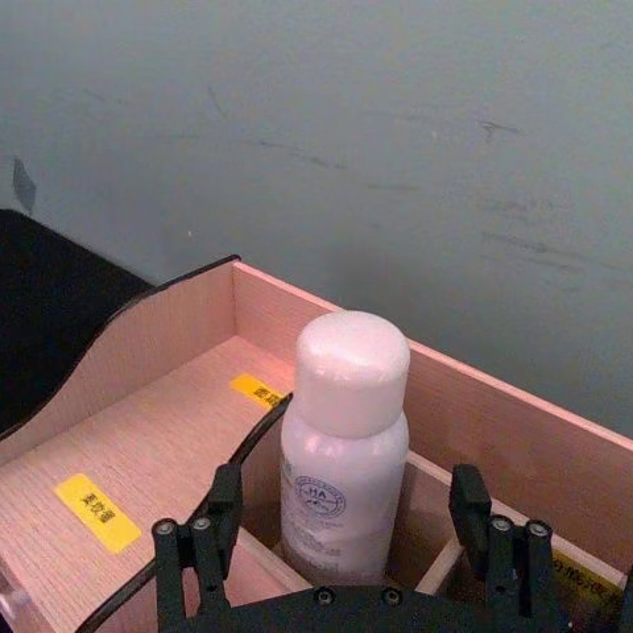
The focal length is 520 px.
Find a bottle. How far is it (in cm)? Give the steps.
Position in the image: (344, 427)
Endpoints: (282, 447), (406, 449)
Size in pixels = √((406 − 282)² + (449 − 447)²) = 124 px
Physical size ≈ 4.1 cm
Distance = focal length × physical size / size in pixels = 520 × 4.1 / 124 = 17.2 cm
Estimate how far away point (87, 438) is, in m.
0.263
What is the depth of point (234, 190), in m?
0.428
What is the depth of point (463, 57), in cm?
27.2
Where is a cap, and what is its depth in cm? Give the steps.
Position in the image: (354, 355)
Endpoints: (347, 437), (356, 312)
Size in pixels = √((356 − 347)² + (437 − 312)²) = 125 px
Physical size ≈ 3.9 cm
Distance = focal length × physical size / size in pixels = 520 × 3.9 / 125 = 16.2 cm
